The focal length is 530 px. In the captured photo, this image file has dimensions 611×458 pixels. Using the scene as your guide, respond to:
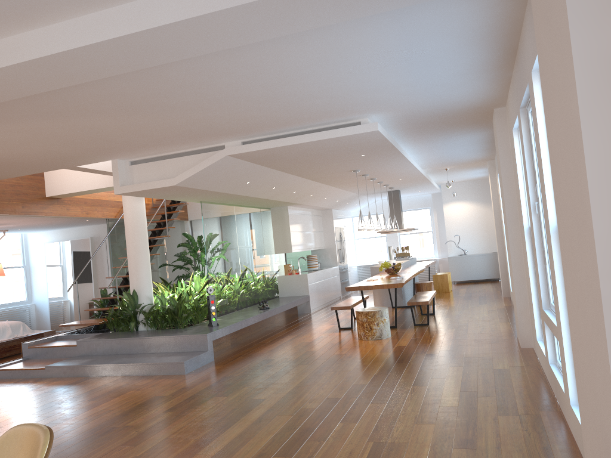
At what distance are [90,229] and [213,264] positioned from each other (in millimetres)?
4922

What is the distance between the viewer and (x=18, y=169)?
6.68m

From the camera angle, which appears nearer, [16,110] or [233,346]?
[16,110]

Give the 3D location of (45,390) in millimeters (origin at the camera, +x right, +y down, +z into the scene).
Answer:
(-3038, 1887, 6186)

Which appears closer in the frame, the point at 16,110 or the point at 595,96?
the point at 595,96

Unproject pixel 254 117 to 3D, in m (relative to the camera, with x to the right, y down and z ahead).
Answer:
(-0.51, -1.12, 5.32)

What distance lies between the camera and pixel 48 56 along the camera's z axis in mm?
3110

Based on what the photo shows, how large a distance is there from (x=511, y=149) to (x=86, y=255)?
31.5 feet

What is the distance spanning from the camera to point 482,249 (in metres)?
14.2

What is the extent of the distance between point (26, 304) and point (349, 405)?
10.7 meters

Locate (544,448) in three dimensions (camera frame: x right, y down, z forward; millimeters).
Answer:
(1449, 1330, 3209)

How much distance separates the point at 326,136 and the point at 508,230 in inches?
90.4

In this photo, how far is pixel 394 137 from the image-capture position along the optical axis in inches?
279

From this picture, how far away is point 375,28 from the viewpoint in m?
3.39

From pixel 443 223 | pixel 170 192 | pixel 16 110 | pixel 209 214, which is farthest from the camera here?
pixel 443 223

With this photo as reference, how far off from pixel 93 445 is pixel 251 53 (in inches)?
125

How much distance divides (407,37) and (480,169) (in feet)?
28.7

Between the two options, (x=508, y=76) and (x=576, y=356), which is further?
(x=508, y=76)

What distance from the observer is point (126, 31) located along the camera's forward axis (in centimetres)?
293

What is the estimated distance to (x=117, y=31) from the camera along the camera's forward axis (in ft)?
9.66

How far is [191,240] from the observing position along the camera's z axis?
1119 centimetres

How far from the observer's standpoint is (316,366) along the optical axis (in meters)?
6.01

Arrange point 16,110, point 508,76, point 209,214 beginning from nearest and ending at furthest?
point 16,110 → point 508,76 → point 209,214
